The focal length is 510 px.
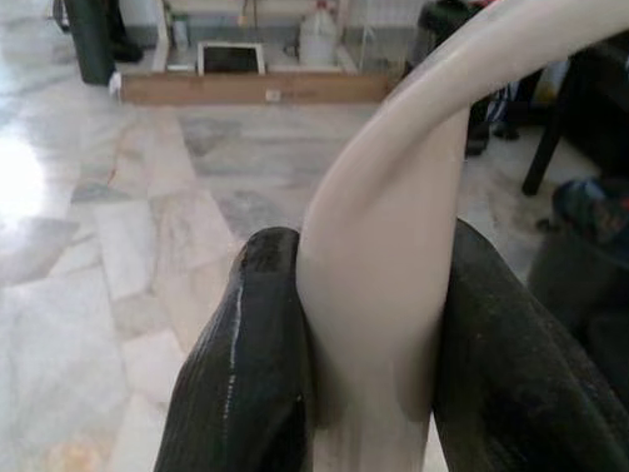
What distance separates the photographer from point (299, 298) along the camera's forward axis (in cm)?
7.2

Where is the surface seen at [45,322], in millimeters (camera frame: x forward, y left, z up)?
(1002, 543, -174)

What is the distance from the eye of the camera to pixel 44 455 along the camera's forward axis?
2.619 ft

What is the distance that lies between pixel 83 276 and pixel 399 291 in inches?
46.17

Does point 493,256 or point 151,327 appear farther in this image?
point 151,327

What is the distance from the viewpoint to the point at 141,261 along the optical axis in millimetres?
1165

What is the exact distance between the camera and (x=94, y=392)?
891 mm

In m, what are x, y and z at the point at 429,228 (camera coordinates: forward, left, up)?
(0.063, -0.014, 0.001)

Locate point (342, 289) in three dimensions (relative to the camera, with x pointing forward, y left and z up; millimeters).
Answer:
(66, -4, -7)

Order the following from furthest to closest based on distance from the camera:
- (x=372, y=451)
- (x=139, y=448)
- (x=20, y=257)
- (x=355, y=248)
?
(x=20, y=257)
(x=139, y=448)
(x=372, y=451)
(x=355, y=248)

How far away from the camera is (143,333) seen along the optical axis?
100.1 cm

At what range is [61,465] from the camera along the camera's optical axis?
78.9 cm

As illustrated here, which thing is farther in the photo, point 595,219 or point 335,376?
point 595,219

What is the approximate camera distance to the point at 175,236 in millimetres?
1246

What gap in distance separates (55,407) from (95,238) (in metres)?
0.46

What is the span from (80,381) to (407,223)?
989 mm

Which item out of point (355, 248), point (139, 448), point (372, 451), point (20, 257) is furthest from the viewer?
point (20, 257)

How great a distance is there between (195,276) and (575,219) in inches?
31.49

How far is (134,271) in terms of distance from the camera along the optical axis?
3.732 feet

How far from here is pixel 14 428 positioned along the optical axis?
828 mm

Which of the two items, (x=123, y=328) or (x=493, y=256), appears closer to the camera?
(x=493, y=256)

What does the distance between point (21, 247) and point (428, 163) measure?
1312mm
